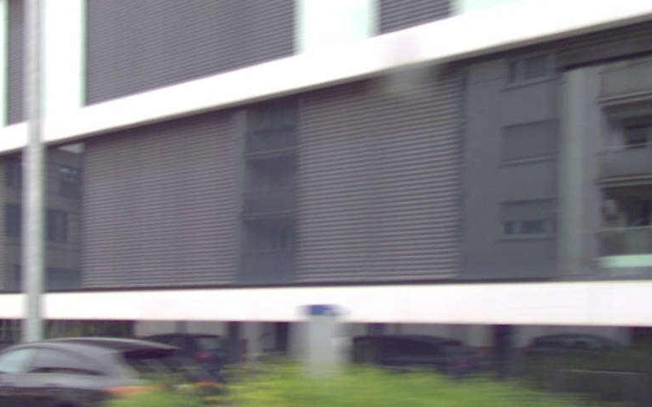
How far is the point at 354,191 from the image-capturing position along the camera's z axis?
13.2m

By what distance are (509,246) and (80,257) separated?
347 inches

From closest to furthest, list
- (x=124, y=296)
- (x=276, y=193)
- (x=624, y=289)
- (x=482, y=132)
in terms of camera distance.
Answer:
(x=624, y=289), (x=482, y=132), (x=276, y=193), (x=124, y=296)

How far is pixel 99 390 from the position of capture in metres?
9.03

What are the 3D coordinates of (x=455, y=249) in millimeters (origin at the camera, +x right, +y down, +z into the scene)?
(1792, 640, 12181)

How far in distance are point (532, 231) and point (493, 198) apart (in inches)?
28.5

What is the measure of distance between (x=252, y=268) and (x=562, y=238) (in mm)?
5033

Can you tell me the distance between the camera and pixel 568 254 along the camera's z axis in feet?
37.4

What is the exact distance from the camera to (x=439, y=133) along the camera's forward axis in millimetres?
12510

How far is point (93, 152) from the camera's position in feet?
54.7

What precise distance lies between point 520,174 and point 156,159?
6.98 meters

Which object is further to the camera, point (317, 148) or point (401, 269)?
point (317, 148)

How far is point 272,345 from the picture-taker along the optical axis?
13.9 metres

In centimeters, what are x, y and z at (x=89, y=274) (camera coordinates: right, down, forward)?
(-473, 135, 1643)

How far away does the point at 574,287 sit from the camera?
1089 centimetres

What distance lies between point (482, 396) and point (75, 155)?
11809 millimetres

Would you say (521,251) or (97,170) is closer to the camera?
(521,251)

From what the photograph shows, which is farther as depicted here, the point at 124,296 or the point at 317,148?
the point at 124,296

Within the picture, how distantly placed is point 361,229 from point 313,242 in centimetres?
88

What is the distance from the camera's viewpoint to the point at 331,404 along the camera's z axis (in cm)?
692

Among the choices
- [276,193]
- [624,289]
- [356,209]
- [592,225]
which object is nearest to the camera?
[624,289]

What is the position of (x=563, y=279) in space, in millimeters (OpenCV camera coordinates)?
(2939, 953, 11006)

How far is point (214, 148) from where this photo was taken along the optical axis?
14.9 m
